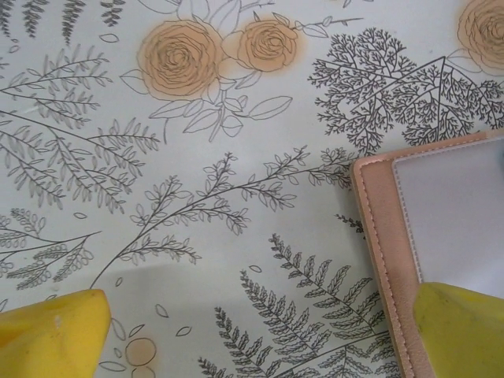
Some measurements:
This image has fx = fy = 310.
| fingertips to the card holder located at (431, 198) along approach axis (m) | 0.041 |
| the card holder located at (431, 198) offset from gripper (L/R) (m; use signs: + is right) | 0.070 |
